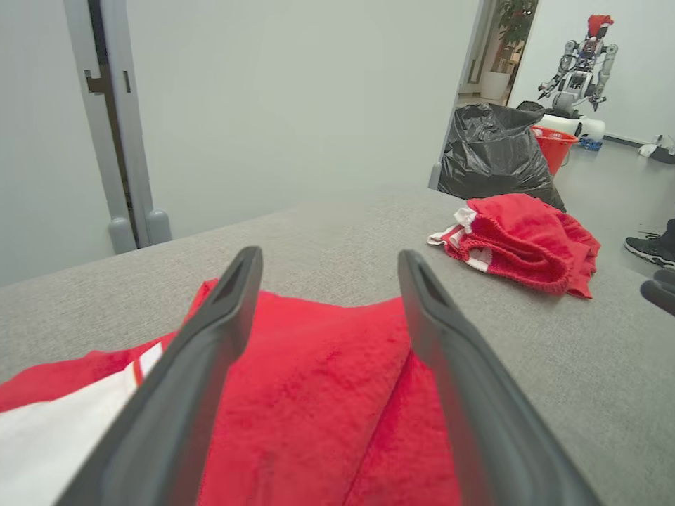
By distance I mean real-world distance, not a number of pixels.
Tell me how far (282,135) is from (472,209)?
0.536 metres

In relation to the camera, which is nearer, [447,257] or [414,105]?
[447,257]

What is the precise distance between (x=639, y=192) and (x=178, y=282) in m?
2.875

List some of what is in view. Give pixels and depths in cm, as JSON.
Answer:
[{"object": "red basket", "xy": [551, 143], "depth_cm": 170.9}, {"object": "black bag", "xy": [494, 155], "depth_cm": 136.5}]

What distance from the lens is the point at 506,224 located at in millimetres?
400

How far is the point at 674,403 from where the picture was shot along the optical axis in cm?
27.2

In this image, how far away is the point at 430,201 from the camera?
555 millimetres

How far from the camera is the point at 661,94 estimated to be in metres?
2.865

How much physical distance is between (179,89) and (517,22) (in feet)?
13.982

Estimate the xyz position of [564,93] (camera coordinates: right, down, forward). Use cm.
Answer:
(195.0, -137.3, 294.1)

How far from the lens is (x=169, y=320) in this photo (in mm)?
255

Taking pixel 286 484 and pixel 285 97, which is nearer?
pixel 286 484

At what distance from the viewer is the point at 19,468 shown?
124 millimetres

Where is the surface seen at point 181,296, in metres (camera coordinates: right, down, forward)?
(-0.129, 0.036, 0.279)

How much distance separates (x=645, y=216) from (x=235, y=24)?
2.235 meters

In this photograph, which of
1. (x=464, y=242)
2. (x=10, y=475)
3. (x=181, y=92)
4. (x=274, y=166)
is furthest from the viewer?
(x=274, y=166)

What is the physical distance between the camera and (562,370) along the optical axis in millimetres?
276

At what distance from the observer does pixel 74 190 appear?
1.859 feet
